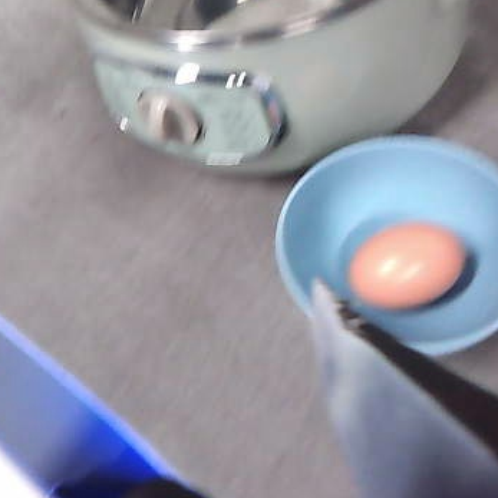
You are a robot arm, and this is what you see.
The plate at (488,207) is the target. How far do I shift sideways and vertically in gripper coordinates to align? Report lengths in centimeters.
right: 17.4, down: 5.9

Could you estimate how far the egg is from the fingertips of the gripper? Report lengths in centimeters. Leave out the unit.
23.5

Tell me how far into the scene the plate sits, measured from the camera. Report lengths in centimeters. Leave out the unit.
33.8

